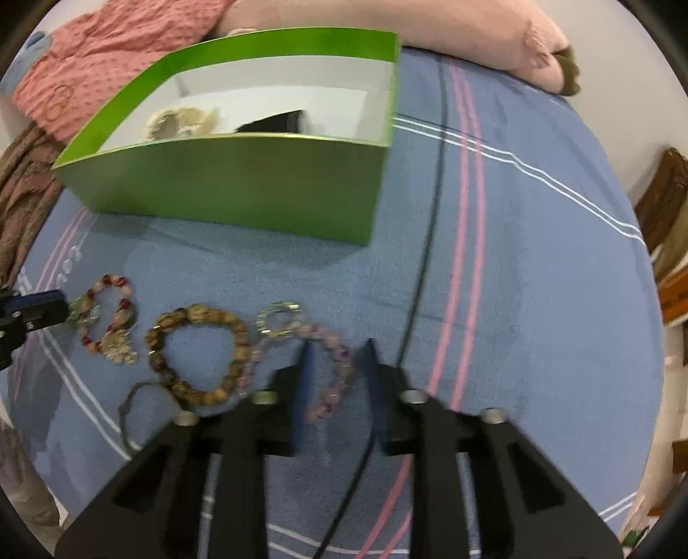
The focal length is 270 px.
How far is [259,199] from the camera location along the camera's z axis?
0.13 meters

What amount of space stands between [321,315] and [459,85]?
0.34 meters

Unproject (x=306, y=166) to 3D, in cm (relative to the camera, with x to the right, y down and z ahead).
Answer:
(-1.4, -4.8, 10.3)

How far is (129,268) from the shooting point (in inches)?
5.82

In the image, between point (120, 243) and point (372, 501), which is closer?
point (372, 501)

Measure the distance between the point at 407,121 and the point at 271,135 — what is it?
0.17 m

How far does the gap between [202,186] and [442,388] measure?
0.549 ft

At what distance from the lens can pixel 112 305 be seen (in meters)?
0.14

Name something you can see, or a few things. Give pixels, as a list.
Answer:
- black cable [425,257]
- brown bracelet [201,352]
- pink bead bracelet [331,374]
- long pink plush [409,26]

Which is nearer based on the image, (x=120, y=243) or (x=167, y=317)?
(x=167, y=317)

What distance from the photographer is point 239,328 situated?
128 mm

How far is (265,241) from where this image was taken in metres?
0.15

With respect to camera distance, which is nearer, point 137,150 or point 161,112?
point 137,150

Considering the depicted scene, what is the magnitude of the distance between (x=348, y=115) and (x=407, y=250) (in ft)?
0.48

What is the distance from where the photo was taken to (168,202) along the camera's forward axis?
143 mm

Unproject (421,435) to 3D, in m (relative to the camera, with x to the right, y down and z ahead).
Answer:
(0.023, 0.043, 0.062)

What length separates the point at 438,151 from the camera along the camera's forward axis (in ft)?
0.62

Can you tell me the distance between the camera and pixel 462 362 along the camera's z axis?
127 mm
